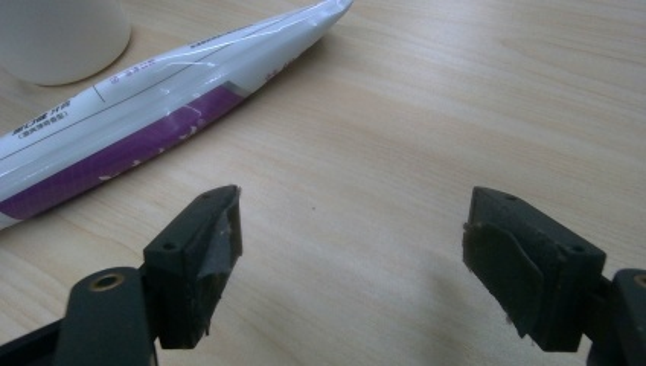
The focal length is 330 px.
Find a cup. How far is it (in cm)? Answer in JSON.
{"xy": [63, 35], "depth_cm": 16.5}
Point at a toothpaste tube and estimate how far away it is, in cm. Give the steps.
Pixel: (142, 110)
Opposite edges: (148, 59), (186, 136)
Apparent span = sqrt((186 - 148)^2 + (136 - 59)^2) = 86 px
Real span: about 3.5 cm
Depth = focal length * real span / apparent span = 330 * 3.5 / 86 = 13.4 cm
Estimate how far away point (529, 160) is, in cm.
14.0
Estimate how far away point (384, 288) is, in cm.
11.8
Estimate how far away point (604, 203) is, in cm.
12.8
